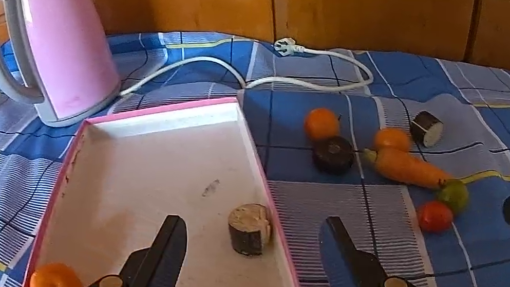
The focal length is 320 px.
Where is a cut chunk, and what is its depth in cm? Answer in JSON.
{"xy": [250, 229], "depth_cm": 21.0}
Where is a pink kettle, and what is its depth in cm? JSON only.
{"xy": [59, 43], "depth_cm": 33.4}
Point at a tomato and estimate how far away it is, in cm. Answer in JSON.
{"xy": [435, 216], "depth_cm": 22.0}
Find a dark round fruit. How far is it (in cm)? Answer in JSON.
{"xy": [333, 155], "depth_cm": 29.0}
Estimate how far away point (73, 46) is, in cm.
34.9
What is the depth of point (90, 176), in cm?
29.4
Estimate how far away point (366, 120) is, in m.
0.354
